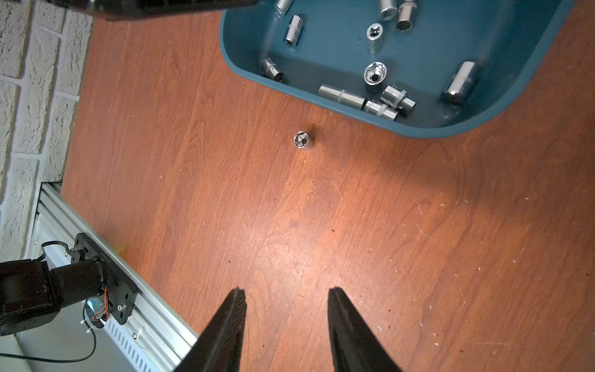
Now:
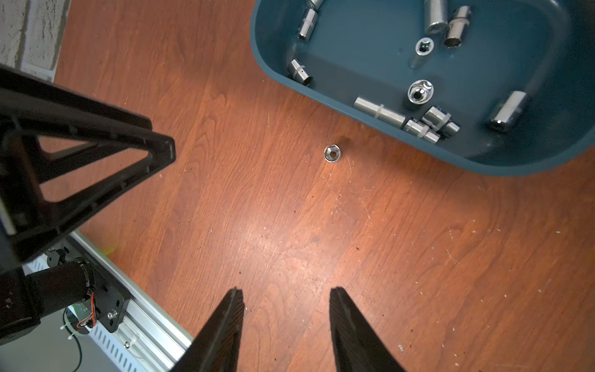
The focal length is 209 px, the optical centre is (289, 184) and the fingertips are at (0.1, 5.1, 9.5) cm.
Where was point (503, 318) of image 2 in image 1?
[479, 292]
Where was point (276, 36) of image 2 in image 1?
[247, 39]
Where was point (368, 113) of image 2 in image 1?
[331, 98]
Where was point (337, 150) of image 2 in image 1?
[306, 136]
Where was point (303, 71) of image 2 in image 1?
[274, 68]
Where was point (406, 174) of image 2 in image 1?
[372, 154]
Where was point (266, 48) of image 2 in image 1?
[236, 51]
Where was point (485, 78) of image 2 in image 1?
[438, 55]
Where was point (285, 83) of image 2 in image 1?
[258, 81]
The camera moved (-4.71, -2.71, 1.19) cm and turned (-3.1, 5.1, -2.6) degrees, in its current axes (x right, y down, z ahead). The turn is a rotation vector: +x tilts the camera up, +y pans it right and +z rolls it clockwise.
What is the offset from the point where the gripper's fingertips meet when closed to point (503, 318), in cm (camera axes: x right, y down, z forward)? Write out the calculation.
Match in image 1: (479, 292)
Lens distortion: small
Without the rotation = (479, 292) rotated by (3.1, -5.1, 2.6) degrees = (439, 278)
Shift in x = 439 − 503 = -64 px
Pixels from centre = 439 − 289 = 150 px
Depth = (focal length × move right − pixels from centre × move ahead) / shift = (209 × (-4.71) − 150 × 1.19) / (-64) = (-984.39 − 178.5) / (-64) = -1162.89 / (-64) = 18.2 cm
Right of the camera ≈ 18.7 cm
Down from the camera ≈ 11.0 cm
From the fingertips = (right, down, depth) − fingertips = (18.7, 11.0, 18.2) − (0.1, 5.1, 9.5) = (18.6, 5.9, 8.7) cm
Between the fingers? no
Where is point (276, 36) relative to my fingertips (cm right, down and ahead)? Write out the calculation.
Match in image 1: (247, 39)
Lens distortion: small
Without the rotation = (247, 39) rotated by (3.1, -5.1, 2.6) degrees = (232, 16)
Shift in x = 232 − 276 = -44 px
Pixels from centre = 232 − 289 = -57 px
Depth = (focal length × move right − pixels from centre × move ahead) / shift = (209 × (-4.71) − (-57) × 1.19) / (-44) = (-984.39 − (-67.83)) / (-44) = -916.56 / (-44) = 20.8 cm
Right of the camera ≈ -1.3 cm
Down from the camera ≈ -13.7 cm
From the fingertips = (right, down, depth) − fingertips = (-1.3, -13.7, 20.8) − (0.1, 5.1, 9.5) = (-1.4, -18.8, 11.3) cm
Between the fingers? no
